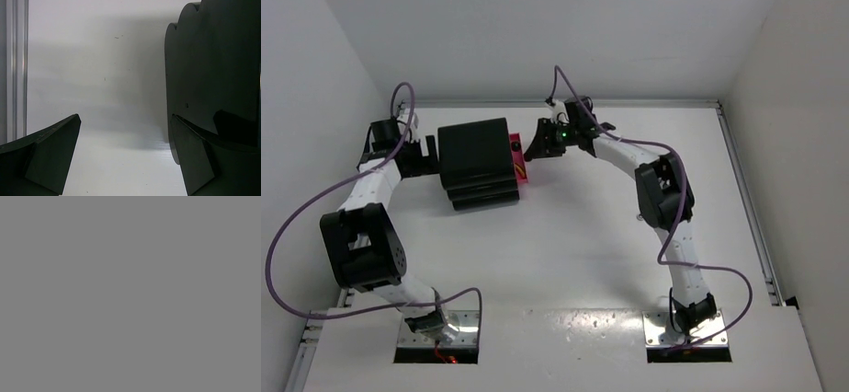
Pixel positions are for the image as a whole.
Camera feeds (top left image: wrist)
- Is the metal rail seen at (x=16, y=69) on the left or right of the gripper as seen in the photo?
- Left.
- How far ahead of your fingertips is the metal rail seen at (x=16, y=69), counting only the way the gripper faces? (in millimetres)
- 116 mm.
